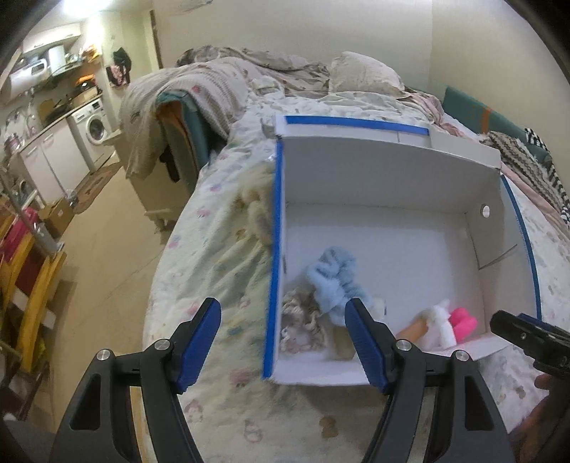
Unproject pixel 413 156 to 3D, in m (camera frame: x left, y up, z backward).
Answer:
(-0.157, 0.103, -0.216)

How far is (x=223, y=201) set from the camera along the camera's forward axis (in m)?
0.386

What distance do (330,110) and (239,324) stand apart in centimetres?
79.9

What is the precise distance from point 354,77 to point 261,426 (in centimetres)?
131.5

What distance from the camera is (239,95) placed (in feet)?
2.218

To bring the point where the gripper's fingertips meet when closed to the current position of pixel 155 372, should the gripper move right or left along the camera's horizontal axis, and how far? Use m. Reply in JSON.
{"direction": "left", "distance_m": 0.043}

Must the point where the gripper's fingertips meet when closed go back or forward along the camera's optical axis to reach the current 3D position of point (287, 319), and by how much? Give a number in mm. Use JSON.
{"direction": "forward", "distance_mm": 106}

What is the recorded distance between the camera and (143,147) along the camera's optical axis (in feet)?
1.570

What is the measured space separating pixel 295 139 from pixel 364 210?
158mm

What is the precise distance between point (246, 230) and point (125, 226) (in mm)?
1206

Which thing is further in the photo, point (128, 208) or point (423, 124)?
point (128, 208)

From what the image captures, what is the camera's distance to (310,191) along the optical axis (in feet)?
0.967

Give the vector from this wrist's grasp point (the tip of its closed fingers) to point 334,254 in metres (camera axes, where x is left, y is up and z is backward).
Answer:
(-0.059, 0.021, -0.116)

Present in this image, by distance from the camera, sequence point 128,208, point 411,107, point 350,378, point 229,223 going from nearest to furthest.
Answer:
point 350,378 < point 229,223 < point 411,107 < point 128,208

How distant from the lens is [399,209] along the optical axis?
1.010 feet

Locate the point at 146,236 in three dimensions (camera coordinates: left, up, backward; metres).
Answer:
(0.753, 0.032, -1.043)

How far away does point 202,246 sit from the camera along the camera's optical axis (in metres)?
0.322

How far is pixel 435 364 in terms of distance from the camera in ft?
0.202

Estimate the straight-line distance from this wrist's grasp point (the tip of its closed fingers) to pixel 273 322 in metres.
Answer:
0.027

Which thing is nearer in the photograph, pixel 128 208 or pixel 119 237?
pixel 119 237

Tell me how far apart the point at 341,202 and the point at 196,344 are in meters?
0.282

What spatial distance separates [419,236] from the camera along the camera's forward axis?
0.287 metres

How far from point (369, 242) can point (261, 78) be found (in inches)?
39.20

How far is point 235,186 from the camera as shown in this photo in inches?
16.41

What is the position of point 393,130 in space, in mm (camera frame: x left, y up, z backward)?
(-246, 249, -397)

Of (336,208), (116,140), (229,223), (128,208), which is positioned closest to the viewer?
(336,208)
